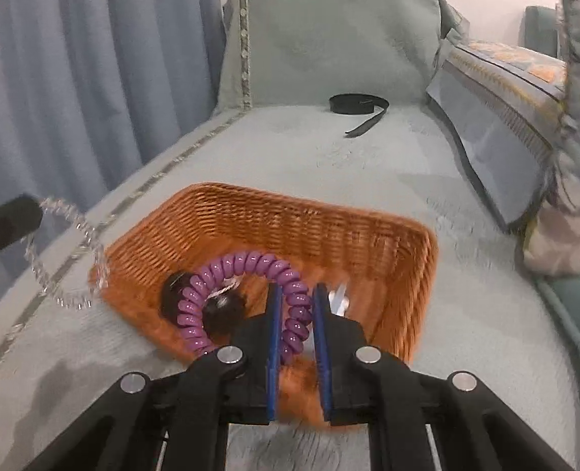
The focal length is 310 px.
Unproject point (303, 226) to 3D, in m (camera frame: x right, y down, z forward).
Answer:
(0.013, -0.009, 0.318)

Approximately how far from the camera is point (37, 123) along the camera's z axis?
0.481 metres

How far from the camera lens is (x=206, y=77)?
3.452 ft

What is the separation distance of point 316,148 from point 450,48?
62.6 cm

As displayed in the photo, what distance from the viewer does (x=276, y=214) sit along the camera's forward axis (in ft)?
1.087

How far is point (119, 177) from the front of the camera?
734 millimetres

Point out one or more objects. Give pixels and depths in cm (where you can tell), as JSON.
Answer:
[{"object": "orange wicker basket", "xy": [299, 225], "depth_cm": 32.0}, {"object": "purple spiral hair tie", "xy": [244, 276]}, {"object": "blue-green bed cover", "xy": [400, 173], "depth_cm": 49.9}, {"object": "dark hair accessory", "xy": [218, 309], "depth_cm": 23.1}]

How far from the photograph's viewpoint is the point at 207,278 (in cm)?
12.7

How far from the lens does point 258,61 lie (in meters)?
0.973

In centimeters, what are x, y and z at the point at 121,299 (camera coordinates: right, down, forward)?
(-14.0, 5.5, 23.0)

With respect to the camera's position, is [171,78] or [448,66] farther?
[171,78]

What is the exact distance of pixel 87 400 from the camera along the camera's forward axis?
0.696 ft

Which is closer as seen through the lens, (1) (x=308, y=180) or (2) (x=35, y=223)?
(2) (x=35, y=223)

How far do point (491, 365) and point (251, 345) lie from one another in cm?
23.9

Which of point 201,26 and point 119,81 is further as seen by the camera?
point 201,26

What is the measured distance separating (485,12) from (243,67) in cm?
97.3

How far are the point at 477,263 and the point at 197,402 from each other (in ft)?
1.134

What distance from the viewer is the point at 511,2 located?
723mm
